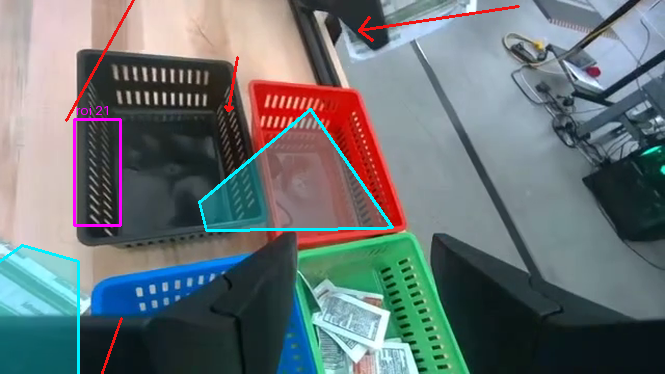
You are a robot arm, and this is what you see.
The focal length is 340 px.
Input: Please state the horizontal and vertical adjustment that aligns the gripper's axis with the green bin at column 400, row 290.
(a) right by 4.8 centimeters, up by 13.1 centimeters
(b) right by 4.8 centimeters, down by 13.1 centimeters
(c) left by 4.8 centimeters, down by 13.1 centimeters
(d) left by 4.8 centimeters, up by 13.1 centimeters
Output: b
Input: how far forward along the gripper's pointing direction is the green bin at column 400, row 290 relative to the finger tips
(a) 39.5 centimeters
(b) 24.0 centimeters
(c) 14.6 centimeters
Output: c
